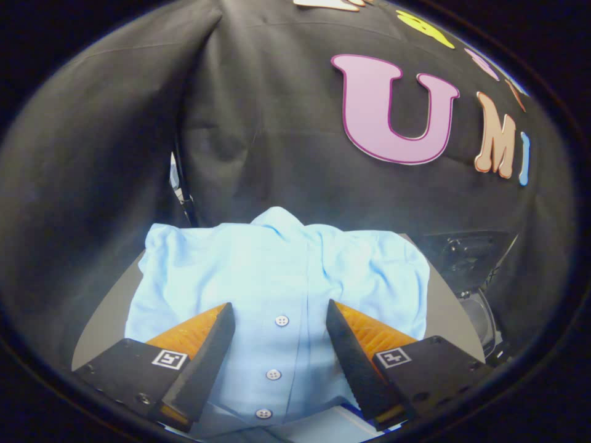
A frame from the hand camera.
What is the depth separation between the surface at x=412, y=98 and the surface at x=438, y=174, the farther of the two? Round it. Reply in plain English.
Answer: Along the optical axis, the surface at x=438, y=174 lies beyond the surface at x=412, y=98 by 0.10 m.
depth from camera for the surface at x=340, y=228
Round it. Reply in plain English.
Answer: In camera coordinates, the surface at x=340, y=228 has a depth of 0.51 m.
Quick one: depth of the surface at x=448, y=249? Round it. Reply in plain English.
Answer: Measured from the camera, the surface at x=448, y=249 is 0.30 m away.
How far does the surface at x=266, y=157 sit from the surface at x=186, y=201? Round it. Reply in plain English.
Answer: The real-world distance between the surface at x=186, y=201 and the surface at x=266, y=157 is approximately 0.21 m.
